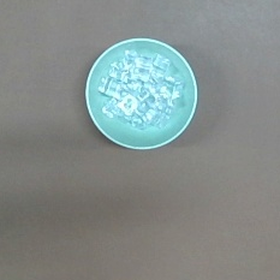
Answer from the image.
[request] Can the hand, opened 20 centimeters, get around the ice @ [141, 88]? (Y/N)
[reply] Y.
